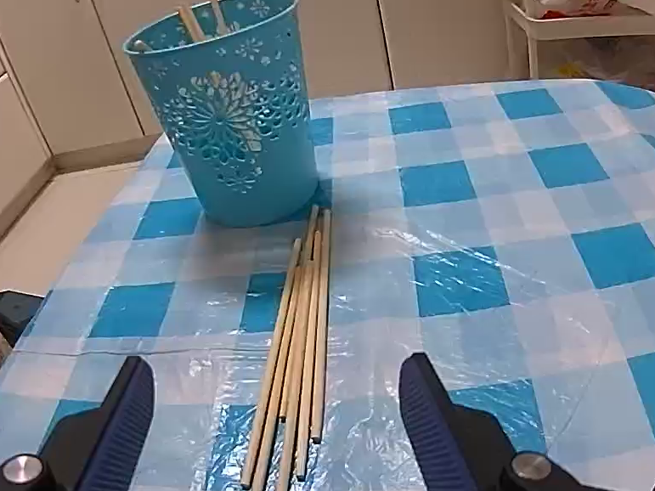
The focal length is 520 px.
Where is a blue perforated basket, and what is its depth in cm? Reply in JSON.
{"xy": [228, 97], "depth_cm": 33.9}
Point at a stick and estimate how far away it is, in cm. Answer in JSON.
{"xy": [290, 277], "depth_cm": 35.7}
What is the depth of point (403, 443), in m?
0.24
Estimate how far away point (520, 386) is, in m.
0.24
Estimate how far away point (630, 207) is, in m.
0.32
